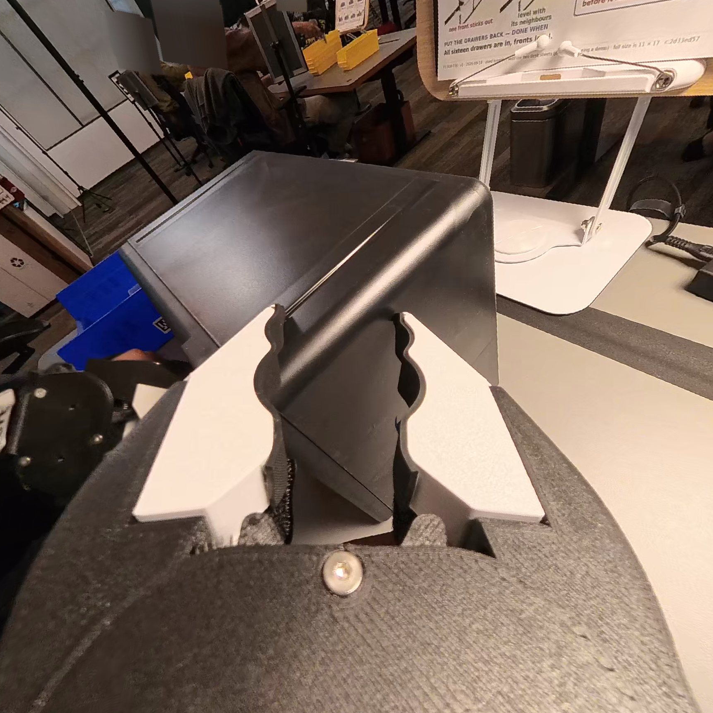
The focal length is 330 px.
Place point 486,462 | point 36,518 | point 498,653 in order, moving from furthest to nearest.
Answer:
point 36,518
point 486,462
point 498,653

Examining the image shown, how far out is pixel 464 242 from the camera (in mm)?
168

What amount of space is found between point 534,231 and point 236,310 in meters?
0.398

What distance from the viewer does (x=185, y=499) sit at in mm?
63

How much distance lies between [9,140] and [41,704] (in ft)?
24.998

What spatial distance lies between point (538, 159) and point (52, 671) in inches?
85.50

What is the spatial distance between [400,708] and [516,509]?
38 millimetres

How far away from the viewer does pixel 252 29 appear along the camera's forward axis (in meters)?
1.619

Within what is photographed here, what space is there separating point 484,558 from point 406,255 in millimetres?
125

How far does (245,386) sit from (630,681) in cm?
8.7

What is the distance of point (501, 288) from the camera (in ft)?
1.267

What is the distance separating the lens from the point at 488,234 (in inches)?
7.04

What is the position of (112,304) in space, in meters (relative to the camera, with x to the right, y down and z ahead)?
(-0.479, -0.105, 0.627)

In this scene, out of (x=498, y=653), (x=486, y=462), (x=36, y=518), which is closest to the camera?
(x=498, y=653)

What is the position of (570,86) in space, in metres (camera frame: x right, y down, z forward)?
(0.183, -0.233, 0.283)

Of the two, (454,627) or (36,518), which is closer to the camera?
(454,627)

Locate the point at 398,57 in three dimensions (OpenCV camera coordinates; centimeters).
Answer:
(27.1, -197.8, 212.2)

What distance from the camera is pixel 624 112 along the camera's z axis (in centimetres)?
186.7

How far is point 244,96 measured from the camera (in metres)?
1.732

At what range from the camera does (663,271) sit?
1.105ft

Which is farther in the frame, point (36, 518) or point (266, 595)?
point (36, 518)

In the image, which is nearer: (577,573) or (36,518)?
(577,573)

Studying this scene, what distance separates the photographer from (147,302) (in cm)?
49.7
